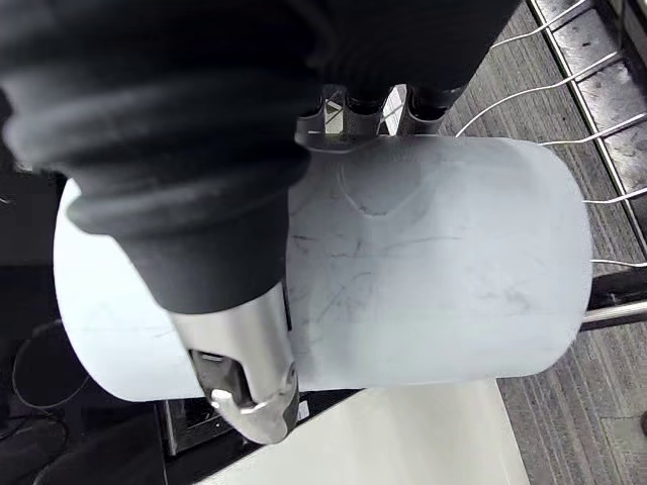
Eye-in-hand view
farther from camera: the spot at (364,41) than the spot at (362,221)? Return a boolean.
false
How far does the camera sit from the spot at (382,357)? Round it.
9 cm
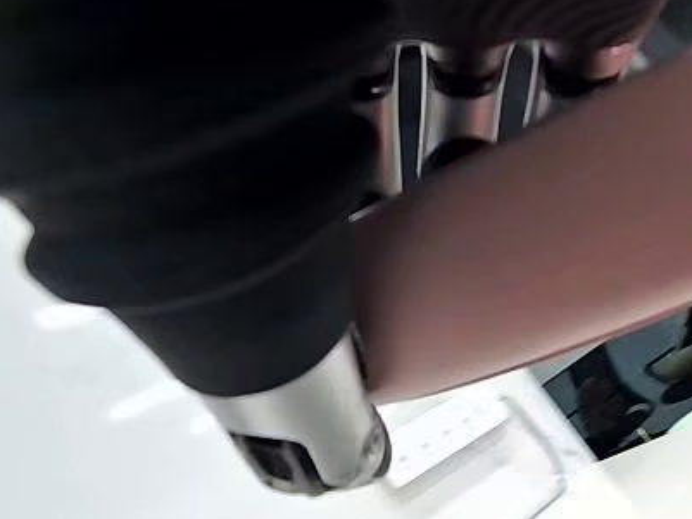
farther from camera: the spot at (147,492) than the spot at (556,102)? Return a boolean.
true
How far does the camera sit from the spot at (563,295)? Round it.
9 cm
